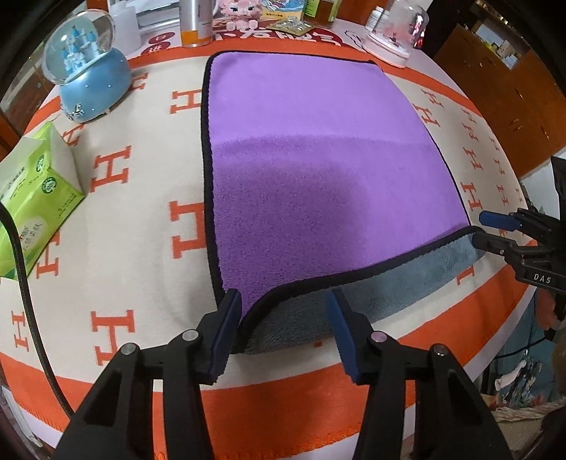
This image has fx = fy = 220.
the orange-and-cream H-pattern cloth at [142, 212] vs the purple towel at [318, 159] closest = The orange-and-cream H-pattern cloth
farther target (the point at [133, 330], the point at [388, 168]) = The point at [388, 168]
the point at [210, 225] camera distance = 15 centimeters
the point at [358, 93] depth estimate = 22 centimeters
nearest pick (the point at [377, 198], the point at [149, 270]) = The point at [149, 270]
viewer distance to the point at [155, 128] = 17 centimeters
